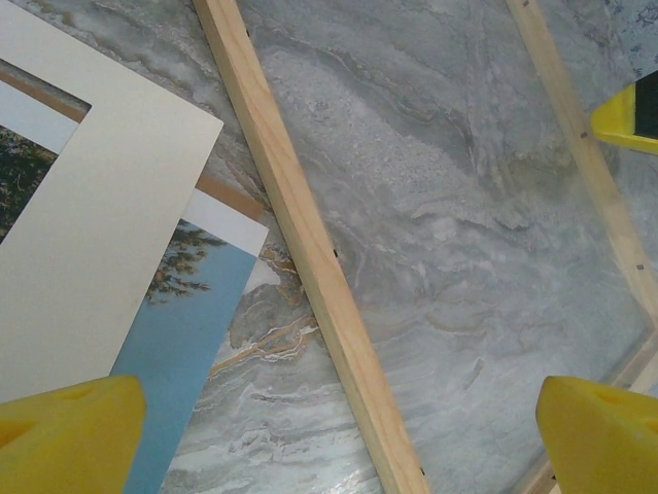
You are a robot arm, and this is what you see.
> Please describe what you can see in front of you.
A wooden frame with what looks like a clear pane lies on a grey, marble-patterned surface. Beside it are an off-white mat board with a cut-out opening and printed pictures showing foliage and blue sky. Yellow gripper fingers show at the edges of the view.
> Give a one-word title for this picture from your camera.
Framing
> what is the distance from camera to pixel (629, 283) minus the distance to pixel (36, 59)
by 20.5 cm
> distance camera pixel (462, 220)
The camera is 27.3 cm from pixel (462, 220).
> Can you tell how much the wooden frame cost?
No, I can't tell its price from the photo.
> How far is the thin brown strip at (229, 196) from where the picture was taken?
Estimated at 19.1 cm.
